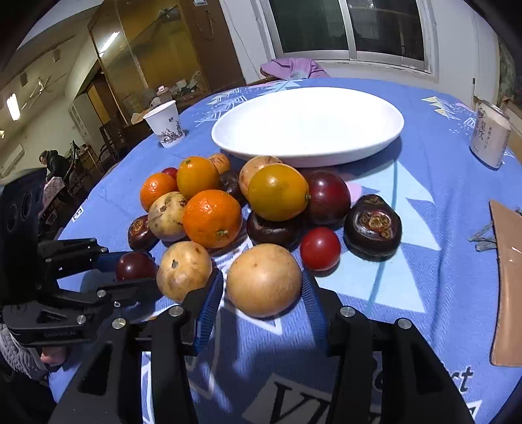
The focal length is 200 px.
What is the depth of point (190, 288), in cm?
11.9
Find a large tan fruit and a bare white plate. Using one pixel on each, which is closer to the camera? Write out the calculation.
Large tan fruit: pixel (263, 279), depth: about 10.3 cm
Bare white plate: pixel (310, 125), depth: about 25.4 cm
Comparison: 10.3 < 25.4
Closer to the camera: large tan fruit
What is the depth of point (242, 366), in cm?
9.7
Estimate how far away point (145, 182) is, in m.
0.189
